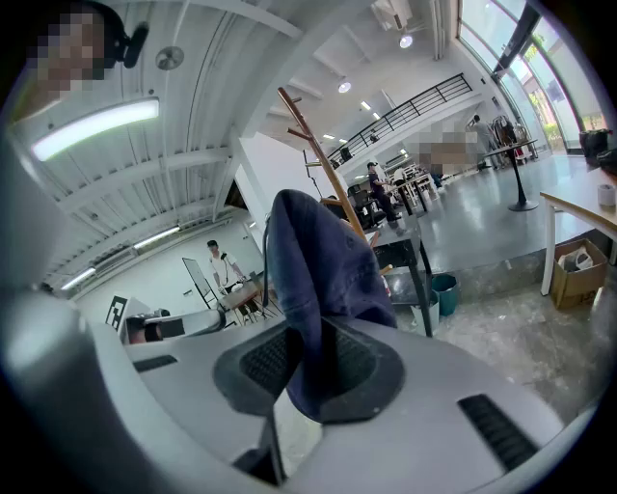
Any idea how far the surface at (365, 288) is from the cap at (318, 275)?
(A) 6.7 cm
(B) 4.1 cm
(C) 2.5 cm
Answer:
(B)
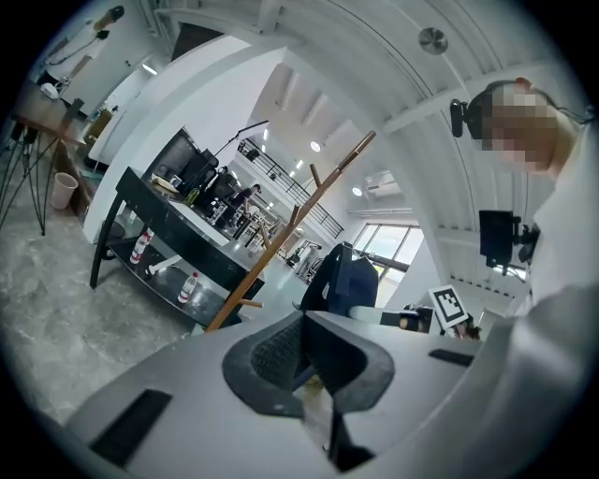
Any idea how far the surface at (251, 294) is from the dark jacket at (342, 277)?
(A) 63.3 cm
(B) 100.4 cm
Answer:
(A)
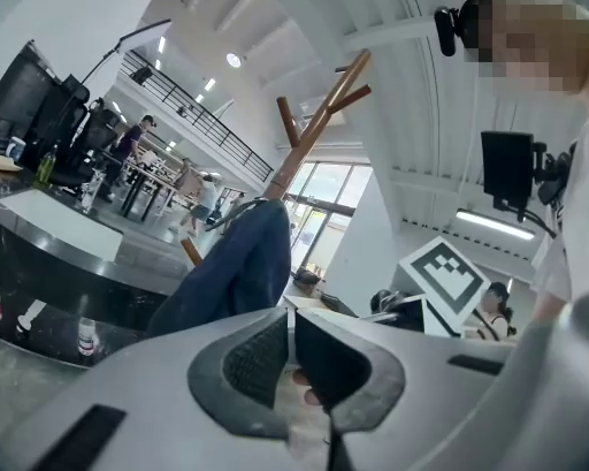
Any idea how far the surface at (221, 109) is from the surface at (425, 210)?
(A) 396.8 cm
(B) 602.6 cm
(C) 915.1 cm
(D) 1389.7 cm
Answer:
(B)
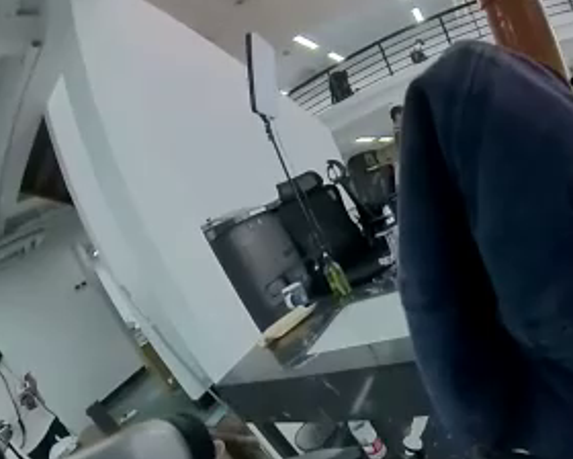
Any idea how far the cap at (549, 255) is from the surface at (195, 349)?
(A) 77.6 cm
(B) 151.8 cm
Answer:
(B)
